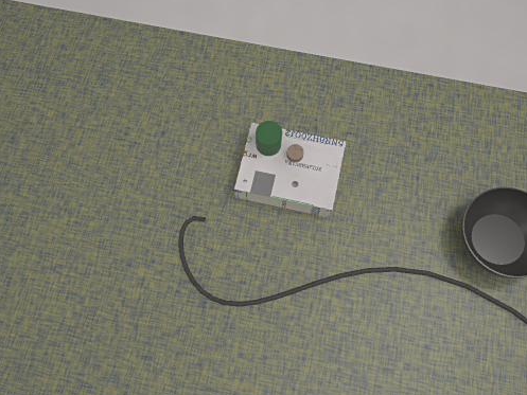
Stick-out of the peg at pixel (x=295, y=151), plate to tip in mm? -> approx. 8 mm
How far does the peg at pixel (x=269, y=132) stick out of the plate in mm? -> approx. 29 mm
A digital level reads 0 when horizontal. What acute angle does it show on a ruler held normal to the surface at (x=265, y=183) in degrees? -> approx. 90°
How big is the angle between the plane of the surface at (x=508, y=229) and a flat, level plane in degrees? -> approx. 0°
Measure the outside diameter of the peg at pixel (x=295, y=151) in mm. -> approx. 18 mm
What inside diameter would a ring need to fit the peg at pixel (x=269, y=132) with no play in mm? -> approx. 28 mm
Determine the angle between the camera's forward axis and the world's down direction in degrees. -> approx. 20°
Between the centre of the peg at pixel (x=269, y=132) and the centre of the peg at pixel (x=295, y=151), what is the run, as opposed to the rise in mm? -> approx. 31 mm
